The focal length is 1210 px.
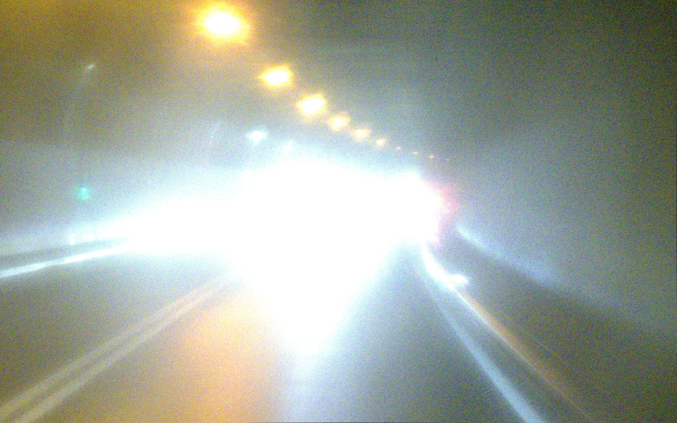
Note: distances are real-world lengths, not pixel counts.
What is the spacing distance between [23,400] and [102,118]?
81.0ft

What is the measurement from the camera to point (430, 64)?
32.9 meters

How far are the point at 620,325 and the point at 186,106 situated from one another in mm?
30614

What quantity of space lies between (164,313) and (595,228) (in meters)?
5.52

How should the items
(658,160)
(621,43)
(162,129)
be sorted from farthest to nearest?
(162,129), (621,43), (658,160)

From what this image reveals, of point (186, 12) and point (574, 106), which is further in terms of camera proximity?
point (186, 12)

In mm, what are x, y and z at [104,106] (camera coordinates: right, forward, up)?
(-6160, 32128, 2666)

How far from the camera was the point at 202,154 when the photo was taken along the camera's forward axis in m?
47.0

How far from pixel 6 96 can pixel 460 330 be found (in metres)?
13.8

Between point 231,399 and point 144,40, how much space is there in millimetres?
20240

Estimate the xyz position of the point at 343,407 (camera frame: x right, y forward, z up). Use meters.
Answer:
(0.05, 8.90, -1.46)

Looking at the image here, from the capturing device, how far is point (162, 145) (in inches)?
1572

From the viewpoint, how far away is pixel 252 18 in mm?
23743

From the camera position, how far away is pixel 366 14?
23.6 meters

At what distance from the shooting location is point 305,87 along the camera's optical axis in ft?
133

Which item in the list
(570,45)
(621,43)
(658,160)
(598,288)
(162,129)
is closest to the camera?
(658,160)

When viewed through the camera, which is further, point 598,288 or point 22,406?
point 598,288

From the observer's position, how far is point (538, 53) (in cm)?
1891

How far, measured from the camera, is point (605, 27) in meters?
13.9

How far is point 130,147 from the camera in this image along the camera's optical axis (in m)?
36.1

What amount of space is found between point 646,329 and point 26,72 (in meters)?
17.1

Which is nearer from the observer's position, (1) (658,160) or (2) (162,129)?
(1) (658,160)

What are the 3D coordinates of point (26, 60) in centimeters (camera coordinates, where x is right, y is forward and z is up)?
(-644, 2511, 303)
